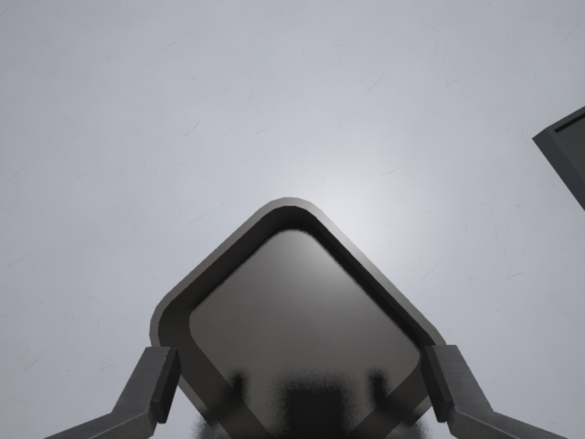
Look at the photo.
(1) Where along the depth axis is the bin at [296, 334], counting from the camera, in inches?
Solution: It's 12.0 inches away.
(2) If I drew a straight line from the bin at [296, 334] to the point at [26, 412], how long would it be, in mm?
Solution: I'd say 220 millimeters.
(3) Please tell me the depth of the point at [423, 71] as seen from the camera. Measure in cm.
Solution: Roughly 33.4 centimeters from the viewpoint.
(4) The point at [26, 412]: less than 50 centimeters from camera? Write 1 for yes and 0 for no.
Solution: 1
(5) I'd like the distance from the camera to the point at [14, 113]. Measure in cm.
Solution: Estimated at 36.3 centimeters.
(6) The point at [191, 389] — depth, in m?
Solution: Roughly 0.250 meters from the viewpoint.
